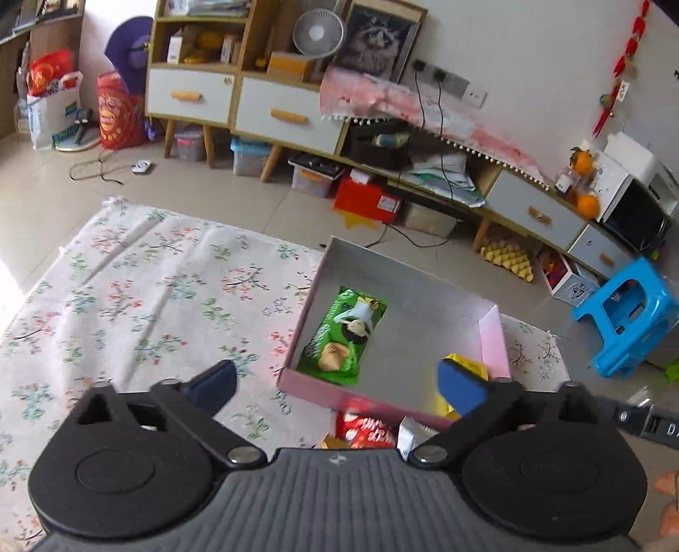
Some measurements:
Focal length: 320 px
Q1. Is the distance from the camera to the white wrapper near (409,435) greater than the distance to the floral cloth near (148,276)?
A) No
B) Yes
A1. A

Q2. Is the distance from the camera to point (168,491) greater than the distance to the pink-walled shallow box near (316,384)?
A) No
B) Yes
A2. A

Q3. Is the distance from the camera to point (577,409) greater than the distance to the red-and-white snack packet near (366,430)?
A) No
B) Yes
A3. A

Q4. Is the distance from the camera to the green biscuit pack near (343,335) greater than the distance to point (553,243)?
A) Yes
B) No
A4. B

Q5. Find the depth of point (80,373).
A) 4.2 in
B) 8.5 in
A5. B

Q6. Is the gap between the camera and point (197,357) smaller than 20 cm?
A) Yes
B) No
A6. B

